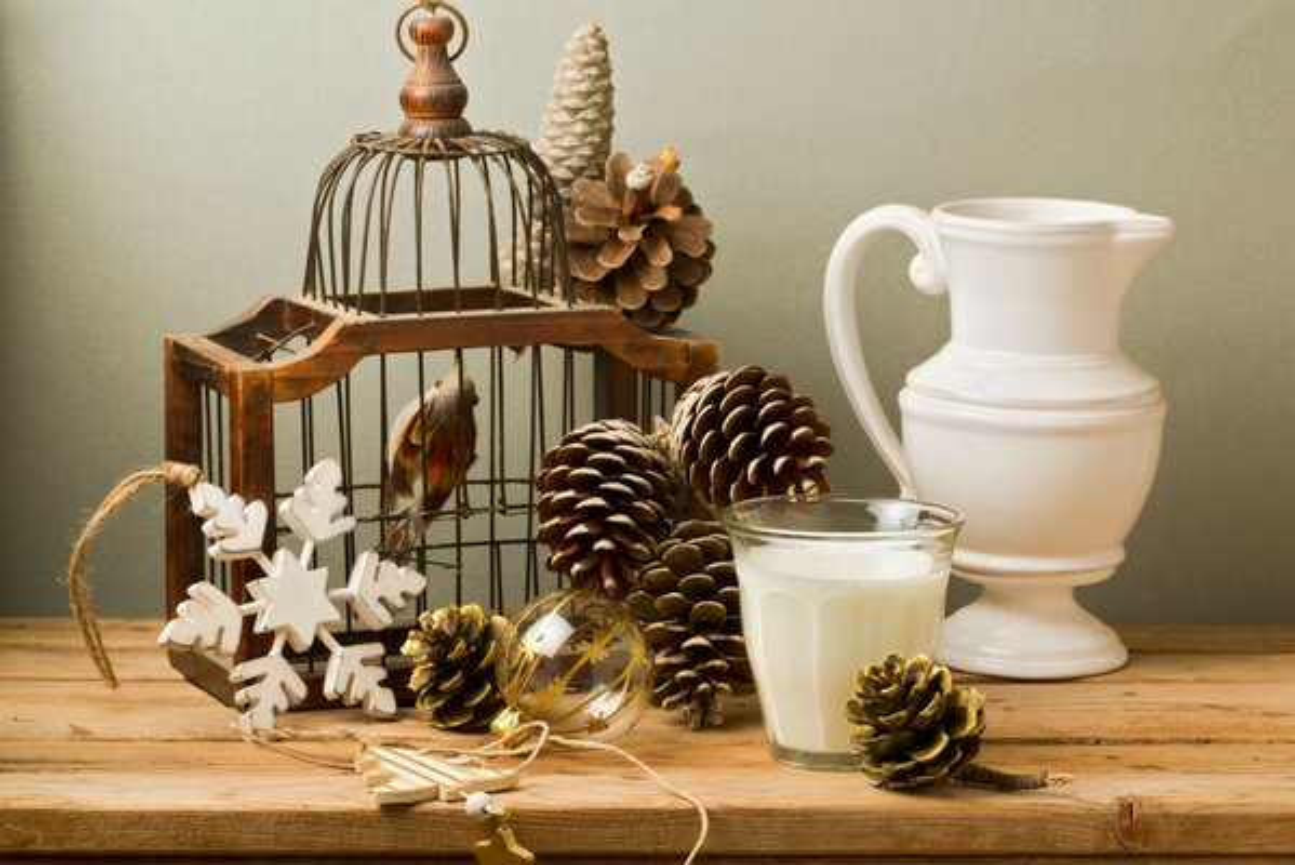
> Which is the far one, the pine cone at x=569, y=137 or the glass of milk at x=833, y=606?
The pine cone
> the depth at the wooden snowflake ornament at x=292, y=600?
1.12 metres
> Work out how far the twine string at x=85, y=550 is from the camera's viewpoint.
1.18 metres
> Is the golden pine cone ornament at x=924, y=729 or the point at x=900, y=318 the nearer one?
The golden pine cone ornament at x=924, y=729
